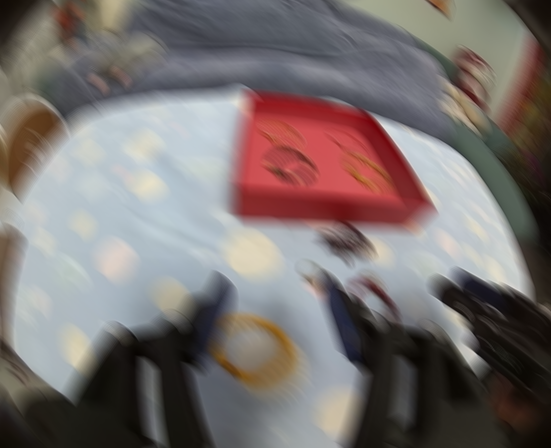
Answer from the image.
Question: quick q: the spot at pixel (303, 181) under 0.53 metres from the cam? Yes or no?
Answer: yes

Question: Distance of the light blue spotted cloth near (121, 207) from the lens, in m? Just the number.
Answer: 0.210

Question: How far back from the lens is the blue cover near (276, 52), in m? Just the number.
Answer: 0.881

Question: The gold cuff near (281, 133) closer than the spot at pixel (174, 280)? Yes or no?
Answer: no

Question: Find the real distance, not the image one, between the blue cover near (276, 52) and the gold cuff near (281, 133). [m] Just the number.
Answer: 0.960

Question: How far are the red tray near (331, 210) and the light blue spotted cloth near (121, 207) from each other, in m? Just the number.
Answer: 0.248

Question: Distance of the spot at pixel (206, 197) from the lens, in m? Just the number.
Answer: 0.234

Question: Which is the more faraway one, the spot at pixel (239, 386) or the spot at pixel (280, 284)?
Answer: spot at pixel (280, 284)

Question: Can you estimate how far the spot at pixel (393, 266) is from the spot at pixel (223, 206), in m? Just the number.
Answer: 0.209

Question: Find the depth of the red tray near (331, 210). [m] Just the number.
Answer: 0.215

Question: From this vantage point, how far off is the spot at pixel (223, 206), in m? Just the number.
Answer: 0.231

